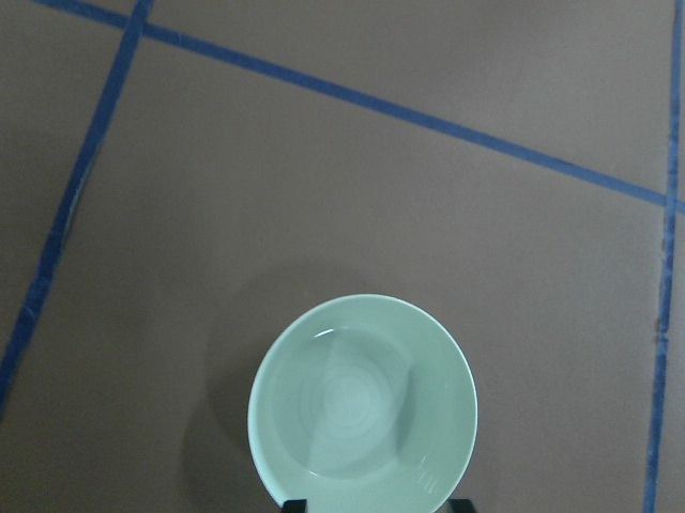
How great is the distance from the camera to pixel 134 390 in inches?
9.84

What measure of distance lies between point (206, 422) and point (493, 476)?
0.17 metres

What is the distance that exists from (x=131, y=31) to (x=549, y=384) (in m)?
0.32

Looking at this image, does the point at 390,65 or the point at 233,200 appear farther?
the point at 390,65

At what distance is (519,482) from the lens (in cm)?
29.6

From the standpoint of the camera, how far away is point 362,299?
0.26 metres

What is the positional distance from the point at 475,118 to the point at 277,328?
0.18 metres

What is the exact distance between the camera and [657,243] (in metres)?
0.34

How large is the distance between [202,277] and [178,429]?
7.8cm

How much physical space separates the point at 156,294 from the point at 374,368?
4.91 inches

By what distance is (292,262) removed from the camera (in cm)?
27.7

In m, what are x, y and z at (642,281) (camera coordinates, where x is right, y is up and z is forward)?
(0.201, -0.015, 0.333)

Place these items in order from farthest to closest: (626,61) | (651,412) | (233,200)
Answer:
(626,61) > (651,412) > (233,200)

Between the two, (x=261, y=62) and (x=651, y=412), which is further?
(x=651, y=412)

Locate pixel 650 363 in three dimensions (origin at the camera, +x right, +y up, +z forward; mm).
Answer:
(203, -69, 328)

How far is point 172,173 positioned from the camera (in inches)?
10.54

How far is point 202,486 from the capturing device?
252 mm

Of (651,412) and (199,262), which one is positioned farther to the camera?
(651,412)

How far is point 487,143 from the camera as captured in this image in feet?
1.05

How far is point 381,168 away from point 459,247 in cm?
6.7

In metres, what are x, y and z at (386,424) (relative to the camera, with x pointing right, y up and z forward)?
(0.025, -0.094, 0.282)

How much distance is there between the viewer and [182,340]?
0.26 metres

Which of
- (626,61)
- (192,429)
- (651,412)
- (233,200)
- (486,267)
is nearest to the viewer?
(192,429)
